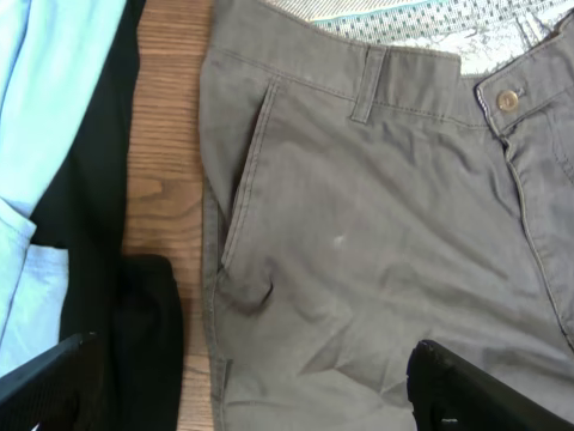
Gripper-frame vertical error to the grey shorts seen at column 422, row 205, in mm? down 44
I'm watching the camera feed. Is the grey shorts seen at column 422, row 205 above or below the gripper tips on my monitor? Above.
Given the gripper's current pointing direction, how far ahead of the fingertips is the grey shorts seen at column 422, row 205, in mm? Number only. 185
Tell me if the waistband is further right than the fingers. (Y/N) Y.
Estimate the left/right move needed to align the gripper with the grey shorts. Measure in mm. right 119
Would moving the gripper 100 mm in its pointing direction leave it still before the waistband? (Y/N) Y.
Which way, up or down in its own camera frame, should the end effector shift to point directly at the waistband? up
